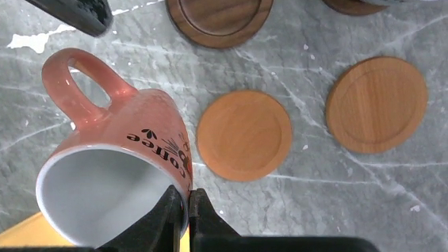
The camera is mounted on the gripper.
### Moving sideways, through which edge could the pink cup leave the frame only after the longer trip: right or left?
right

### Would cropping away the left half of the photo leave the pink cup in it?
no

